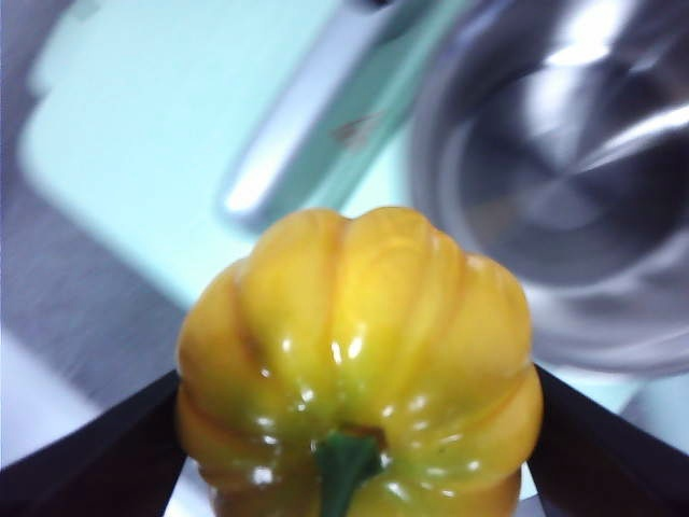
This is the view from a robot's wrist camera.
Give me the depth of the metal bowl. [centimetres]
23.7
